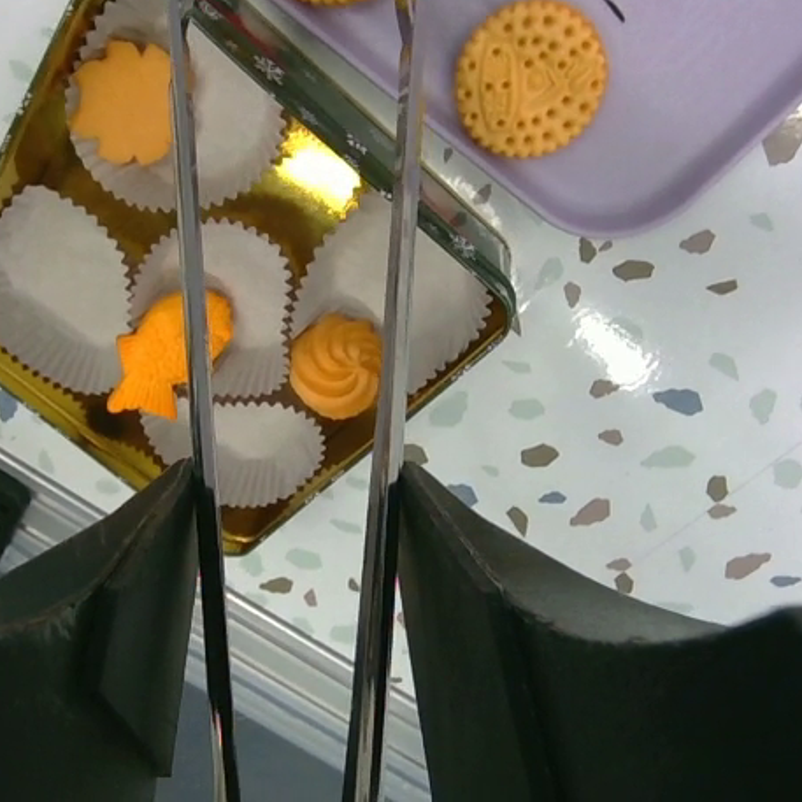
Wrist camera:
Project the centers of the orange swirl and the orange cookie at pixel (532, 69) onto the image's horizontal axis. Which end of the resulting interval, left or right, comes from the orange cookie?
right
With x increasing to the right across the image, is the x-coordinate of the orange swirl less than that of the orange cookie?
yes
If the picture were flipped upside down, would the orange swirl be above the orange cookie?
yes
